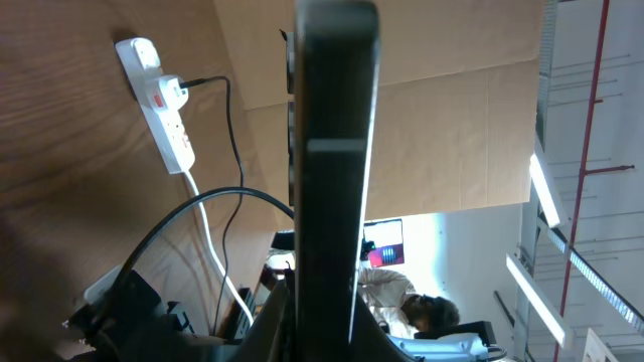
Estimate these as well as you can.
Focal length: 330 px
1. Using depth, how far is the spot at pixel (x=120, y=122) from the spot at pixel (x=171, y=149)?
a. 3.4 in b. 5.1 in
a
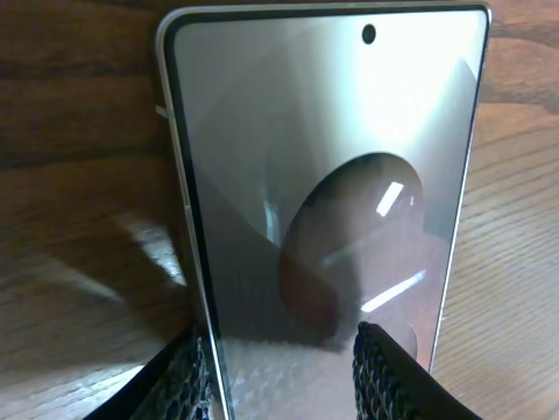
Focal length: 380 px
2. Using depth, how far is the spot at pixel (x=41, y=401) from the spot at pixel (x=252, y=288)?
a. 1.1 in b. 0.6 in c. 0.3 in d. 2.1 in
d
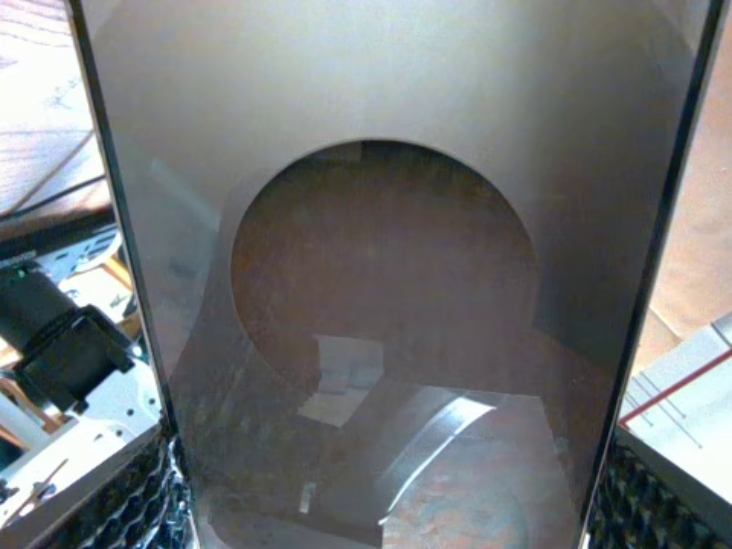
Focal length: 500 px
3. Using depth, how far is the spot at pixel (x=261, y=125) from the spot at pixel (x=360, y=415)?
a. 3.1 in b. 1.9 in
b
